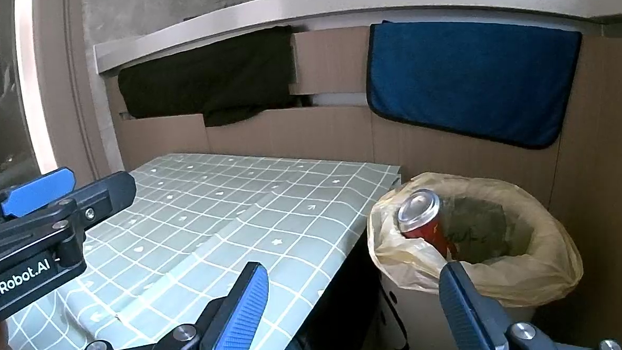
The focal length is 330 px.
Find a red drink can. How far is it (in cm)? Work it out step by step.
Pixel: (418, 215)
Opposite edges: (401, 233), (439, 221)
Apparent span = sqrt((439 - 401)^2 + (233 - 221)^2) = 40 px
Real span ≈ 4.4 cm
Distance from the camera = focal length * real span / apparent span = 330 * 4.4 / 40 = 36.3 cm
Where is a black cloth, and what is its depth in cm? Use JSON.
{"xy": [233, 79], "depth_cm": 65.2}
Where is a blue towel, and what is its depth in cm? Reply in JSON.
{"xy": [494, 81], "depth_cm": 49.7}
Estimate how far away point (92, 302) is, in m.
0.27
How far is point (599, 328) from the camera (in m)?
0.33
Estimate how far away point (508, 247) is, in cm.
44.6
